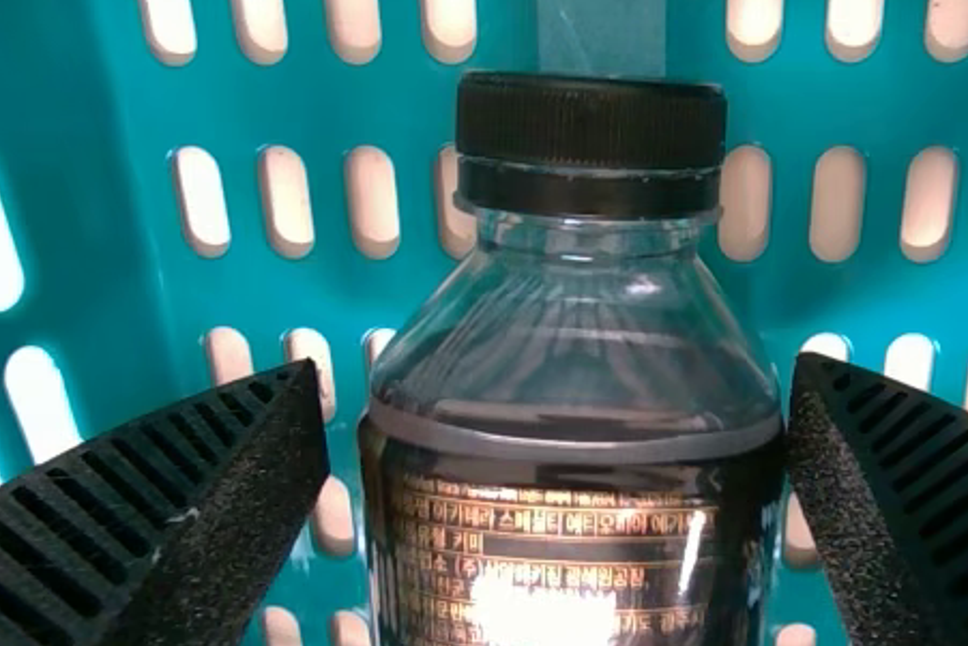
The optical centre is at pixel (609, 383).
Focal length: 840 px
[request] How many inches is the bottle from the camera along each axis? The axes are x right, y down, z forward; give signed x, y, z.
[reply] [-0.2, 0.2, 4.1]
